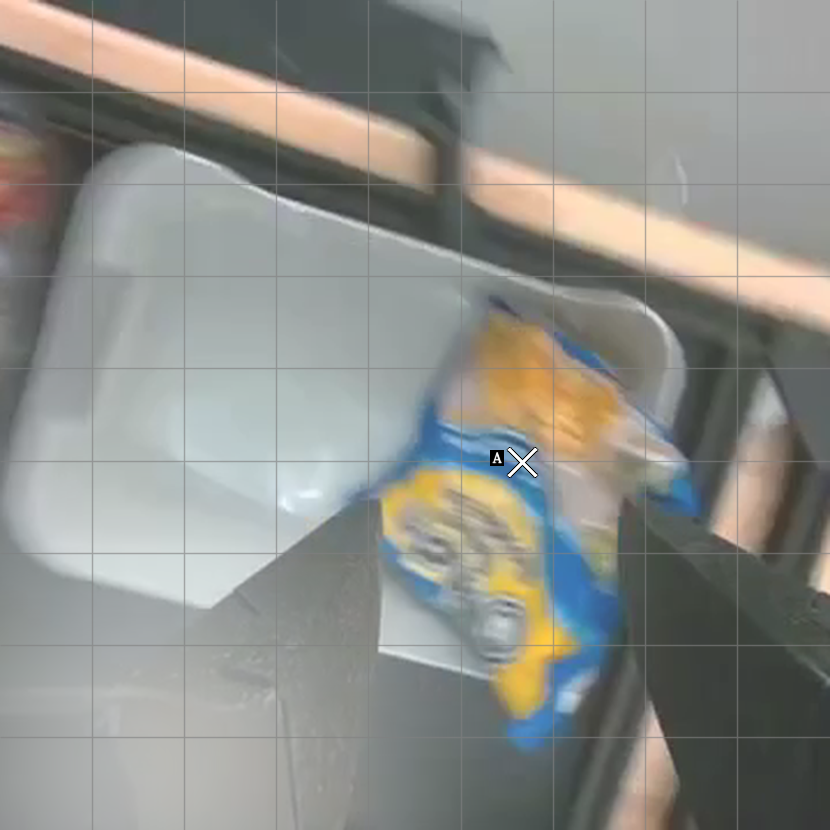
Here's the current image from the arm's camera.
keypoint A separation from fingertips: 165 millimeters
